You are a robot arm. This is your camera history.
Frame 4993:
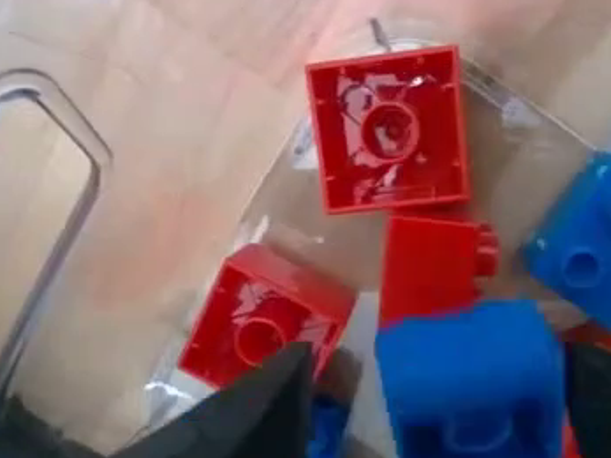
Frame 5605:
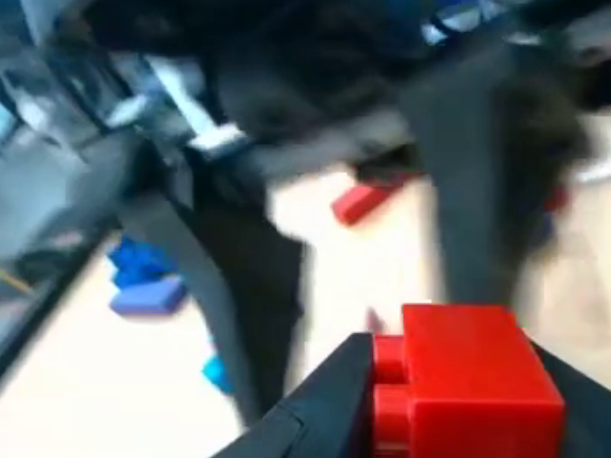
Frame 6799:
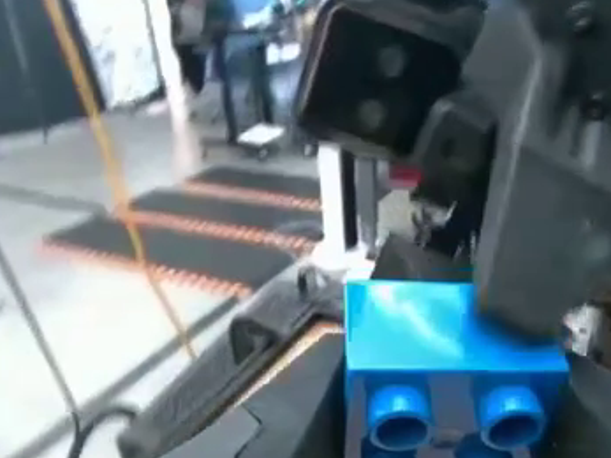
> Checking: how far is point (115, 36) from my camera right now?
4.938 metres
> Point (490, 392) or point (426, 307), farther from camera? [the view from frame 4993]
Point (426, 307)
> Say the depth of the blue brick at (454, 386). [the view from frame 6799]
0.081 metres
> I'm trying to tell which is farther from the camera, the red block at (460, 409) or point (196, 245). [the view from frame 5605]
Point (196, 245)
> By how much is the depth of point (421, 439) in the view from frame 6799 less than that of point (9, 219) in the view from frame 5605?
3.933 metres
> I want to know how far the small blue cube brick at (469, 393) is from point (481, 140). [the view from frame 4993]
0.071 metres
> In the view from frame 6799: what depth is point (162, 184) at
4.011 metres
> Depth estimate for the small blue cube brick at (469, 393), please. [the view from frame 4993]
0.094 metres
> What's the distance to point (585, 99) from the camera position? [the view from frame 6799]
0.115 metres
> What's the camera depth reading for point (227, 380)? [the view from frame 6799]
0.620 metres
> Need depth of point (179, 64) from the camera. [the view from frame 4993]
0.156 metres
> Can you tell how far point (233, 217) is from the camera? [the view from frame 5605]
0.188 metres
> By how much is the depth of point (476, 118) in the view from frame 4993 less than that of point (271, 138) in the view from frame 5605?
0.028 metres
